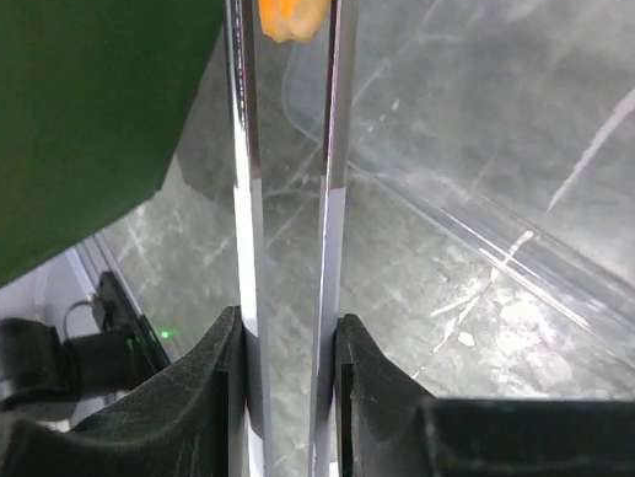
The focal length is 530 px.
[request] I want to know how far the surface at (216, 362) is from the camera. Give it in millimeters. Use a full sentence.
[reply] The distance between the lens and the surface at (216, 362) is 101 mm.
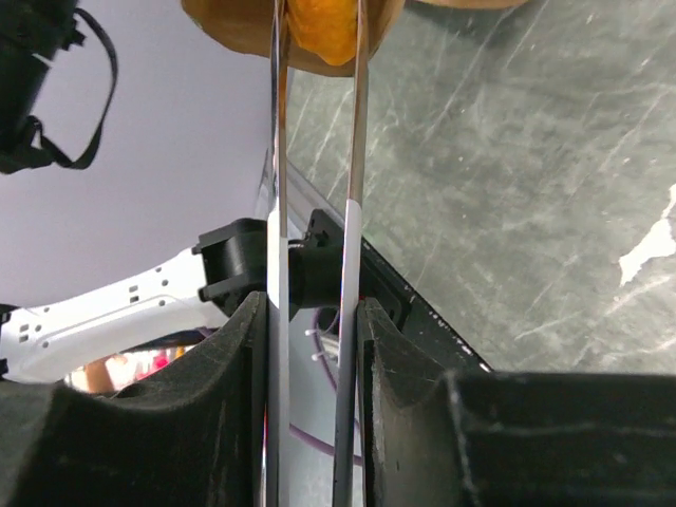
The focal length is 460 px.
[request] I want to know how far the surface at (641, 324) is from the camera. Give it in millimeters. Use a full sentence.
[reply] The distance between the lens and the surface at (641, 324) is 239 mm.
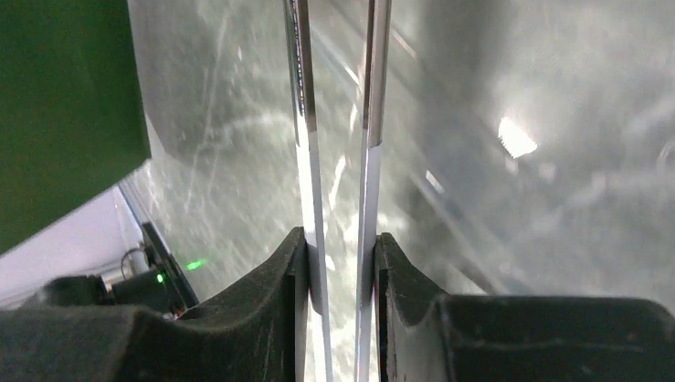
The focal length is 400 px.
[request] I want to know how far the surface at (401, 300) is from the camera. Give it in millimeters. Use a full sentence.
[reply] The distance between the lens and the surface at (401, 300) is 79 mm.
